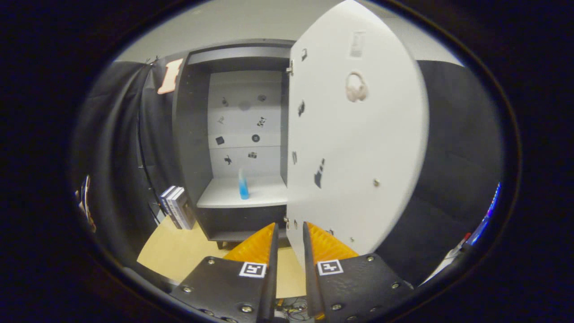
**Tell me the distance between the camera and pixel (274, 170).
[a] 136.1cm
[b] 75.6cm**
b

**Could you estimate how much farther pixel (190, 218) is from the camera than pixel (287, 258)?
[a] 11.6cm
[b] 17.7cm**
a

**What's the range from the camera to the small blue bottle near (243, 186)?
[a] 30.7cm
[b] 51.7cm
[c] 87.0cm**
b

**Identify the one closer to the camera: the pale shelf near (224, 195) or pixel (190, 191).
[a] the pale shelf near (224, 195)
[b] pixel (190, 191)**
b

